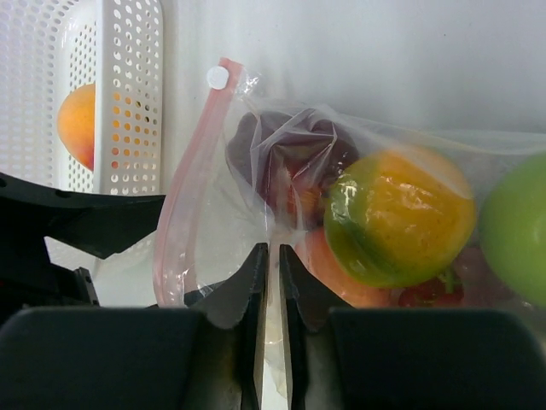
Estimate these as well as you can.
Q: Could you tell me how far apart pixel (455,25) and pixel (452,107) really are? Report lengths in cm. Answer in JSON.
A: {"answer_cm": 5}
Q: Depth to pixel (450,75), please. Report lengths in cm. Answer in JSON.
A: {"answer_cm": 21}
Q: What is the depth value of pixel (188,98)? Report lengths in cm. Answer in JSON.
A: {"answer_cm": 33}
